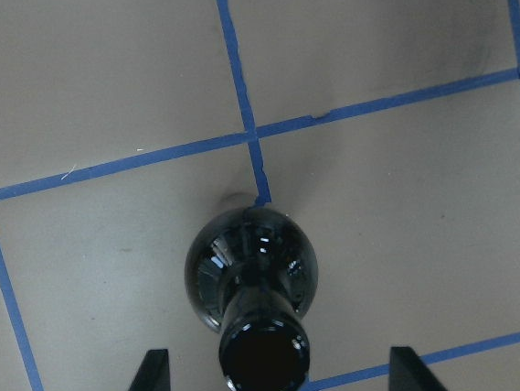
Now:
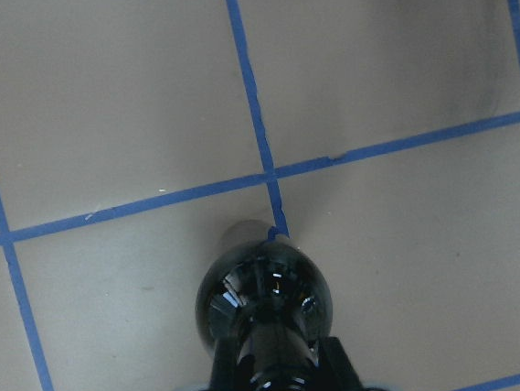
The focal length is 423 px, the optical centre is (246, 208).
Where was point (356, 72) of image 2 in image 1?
[341, 27]
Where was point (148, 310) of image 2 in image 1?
[127, 273]
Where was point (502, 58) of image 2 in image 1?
[492, 13]
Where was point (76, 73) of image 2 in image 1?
[49, 26]
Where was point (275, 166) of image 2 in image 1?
[256, 125]
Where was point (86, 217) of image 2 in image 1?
[62, 177]
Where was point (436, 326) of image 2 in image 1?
[419, 290]
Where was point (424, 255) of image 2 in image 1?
[408, 218]
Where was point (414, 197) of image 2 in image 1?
[399, 158]
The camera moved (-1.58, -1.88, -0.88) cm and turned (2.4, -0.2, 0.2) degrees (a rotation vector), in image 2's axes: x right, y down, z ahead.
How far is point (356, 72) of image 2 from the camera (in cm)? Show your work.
Match in image 1: (341, 27)
Lens distortion: small
With the camera's turn undone = (341, 27) rotated by (-2.4, 0.2, -0.2) degrees = (340, 47)
Shift in y = 47 - 72 = -25 px
Pixels from centre = 47 - 208 = -161 px
Depth = (focal length * move down - pixels from centre * move ahead) / shift = (423 * (-1.88) - (-161) * (-0.88)) / (-25) = (-795.24 - 141.68) / (-25) = -936.92 / (-25) = 37.5 cm
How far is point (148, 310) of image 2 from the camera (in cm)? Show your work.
Match in image 1: (127, 273)
Lens distortion: small
With the camera's turn undone = (127, 273) rotated by (-2.4, 0.2, -0.2) degrees = (128, 292)
Shift in x = 128 - 148 = -20 px
Pixels from centre = 128 - 246 = -118 px
Depth = (focal length * move right - pixels from centre * move ahead) / shift = (423 * (-1.58) - (-118) * (-0.88)) / (-20) = (-668.34 - 103.84) / (-20) = -772.18 / (-20) = 38.6 cm
